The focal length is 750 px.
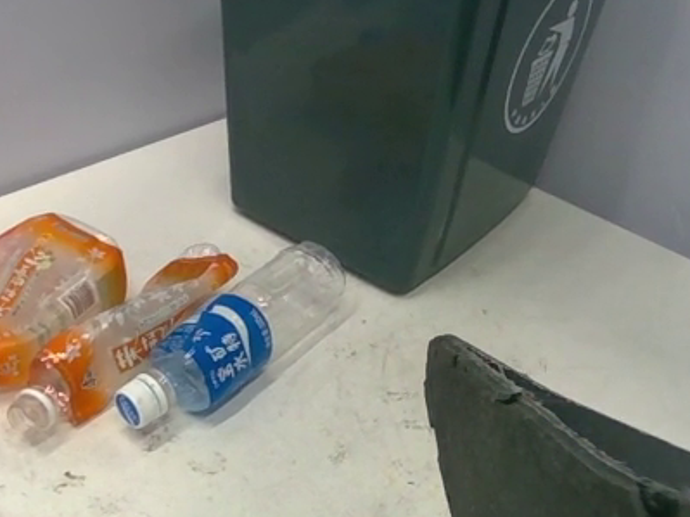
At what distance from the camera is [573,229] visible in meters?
0.786

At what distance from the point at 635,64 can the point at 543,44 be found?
235mm

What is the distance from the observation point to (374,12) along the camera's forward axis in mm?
528

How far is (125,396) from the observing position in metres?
0.476

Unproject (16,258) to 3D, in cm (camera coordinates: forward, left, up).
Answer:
(55.4, 25.7, 0.0)

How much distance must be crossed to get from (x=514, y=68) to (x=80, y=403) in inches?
15.62

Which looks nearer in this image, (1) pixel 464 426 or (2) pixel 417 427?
(1) pixel 464 426

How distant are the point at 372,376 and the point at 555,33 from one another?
0.990 ft

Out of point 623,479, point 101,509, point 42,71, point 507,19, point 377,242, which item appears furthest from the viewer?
point 42,71

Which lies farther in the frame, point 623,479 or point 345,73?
point 345,73

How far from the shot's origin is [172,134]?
866mm

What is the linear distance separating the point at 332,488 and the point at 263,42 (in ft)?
1.144

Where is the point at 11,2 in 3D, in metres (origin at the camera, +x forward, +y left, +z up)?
(0.641, 0.302, 0.233)

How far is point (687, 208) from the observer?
0.809m

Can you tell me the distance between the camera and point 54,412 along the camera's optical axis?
47.3 cm

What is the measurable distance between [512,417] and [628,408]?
20.53 inches

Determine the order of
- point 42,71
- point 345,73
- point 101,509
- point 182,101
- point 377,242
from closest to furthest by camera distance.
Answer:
point 101,509
point 345,73
point 377,242
point 42,71
point 182,101

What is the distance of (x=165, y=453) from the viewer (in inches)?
19.46

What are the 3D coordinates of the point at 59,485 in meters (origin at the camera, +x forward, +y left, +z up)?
(0.461, 0.185, -0.147)

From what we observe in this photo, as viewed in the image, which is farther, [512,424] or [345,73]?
[345,73]

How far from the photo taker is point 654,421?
583 millimetres

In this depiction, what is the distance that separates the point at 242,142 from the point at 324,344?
0.207 meters

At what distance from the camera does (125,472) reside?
0.478 m
